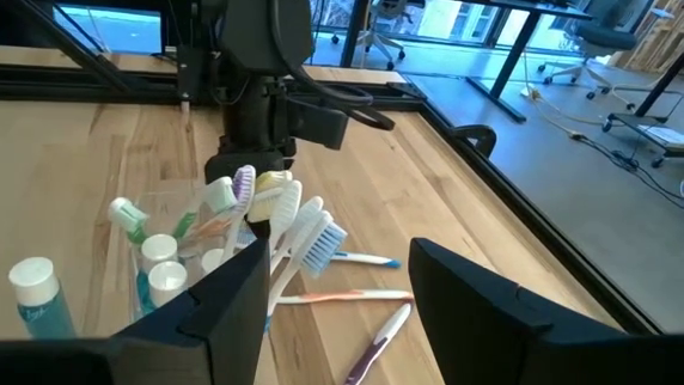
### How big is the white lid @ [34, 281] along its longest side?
0.029m

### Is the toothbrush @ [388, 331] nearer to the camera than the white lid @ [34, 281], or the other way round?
the white lid

